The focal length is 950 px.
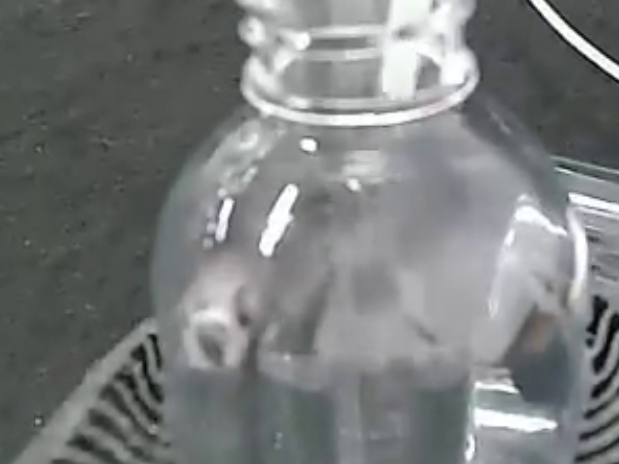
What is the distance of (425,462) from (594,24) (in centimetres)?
20.1

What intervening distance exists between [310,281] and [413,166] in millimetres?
20

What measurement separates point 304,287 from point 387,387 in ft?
0.055

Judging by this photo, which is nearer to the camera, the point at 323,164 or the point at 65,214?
the point at 323,164

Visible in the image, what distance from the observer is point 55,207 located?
0.285 m

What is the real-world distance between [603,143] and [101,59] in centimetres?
16.3

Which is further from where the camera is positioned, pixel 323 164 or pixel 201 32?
pixel 201 32

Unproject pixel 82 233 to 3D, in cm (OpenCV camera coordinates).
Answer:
(-6.3, 0.0, 27.8)

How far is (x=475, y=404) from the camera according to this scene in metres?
0.124

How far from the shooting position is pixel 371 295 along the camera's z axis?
0.401 feet

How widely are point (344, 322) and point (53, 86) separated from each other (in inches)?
8.54

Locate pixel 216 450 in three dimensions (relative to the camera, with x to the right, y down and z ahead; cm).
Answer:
(-1.2, 2.8, 12.8)

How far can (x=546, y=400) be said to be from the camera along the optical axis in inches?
4.93

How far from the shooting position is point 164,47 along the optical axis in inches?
12.41

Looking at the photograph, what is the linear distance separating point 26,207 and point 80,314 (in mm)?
43

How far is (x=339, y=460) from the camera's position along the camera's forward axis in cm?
12.5

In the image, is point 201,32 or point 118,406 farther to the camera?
point 201,32

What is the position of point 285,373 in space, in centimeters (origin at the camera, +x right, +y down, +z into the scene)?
(-0.3, 1.8, 12.4)

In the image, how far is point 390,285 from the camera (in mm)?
122

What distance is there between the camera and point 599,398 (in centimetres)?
12.8

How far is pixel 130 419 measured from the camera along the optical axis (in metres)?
0.133
